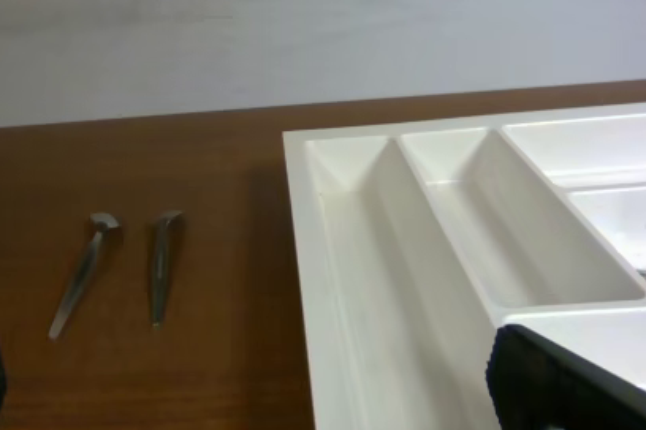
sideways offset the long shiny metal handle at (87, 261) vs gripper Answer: 12.5 centimetres to the left or so.
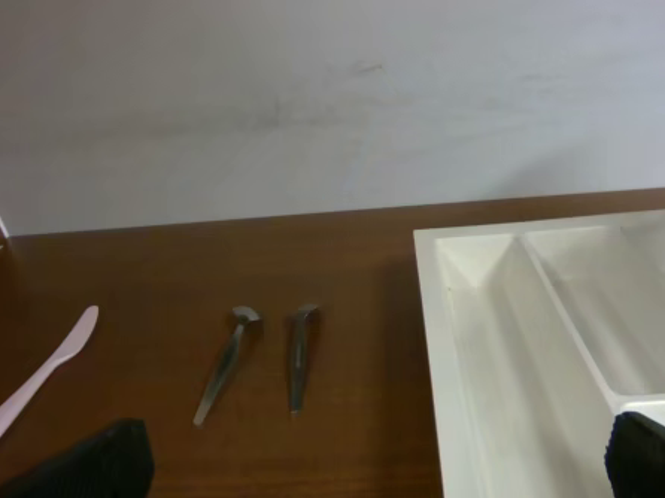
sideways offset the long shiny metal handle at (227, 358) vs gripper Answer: 12.5 centimetres to the left or so.
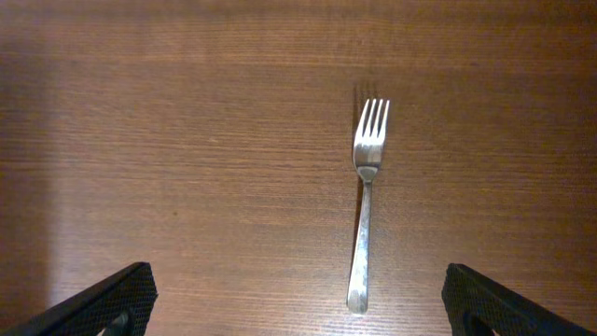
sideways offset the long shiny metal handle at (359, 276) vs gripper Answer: 5.6 centimetres to the right or so.
